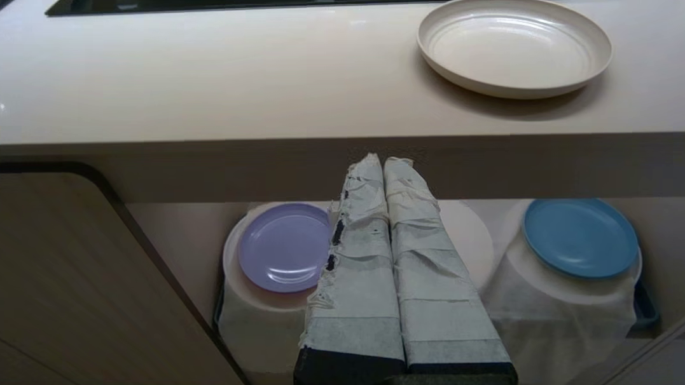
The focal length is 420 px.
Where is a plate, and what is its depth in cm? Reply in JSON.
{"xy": [509, 44], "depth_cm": 48.1}
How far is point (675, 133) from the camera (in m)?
0.37
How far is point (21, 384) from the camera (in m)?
1.02
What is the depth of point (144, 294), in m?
0.62
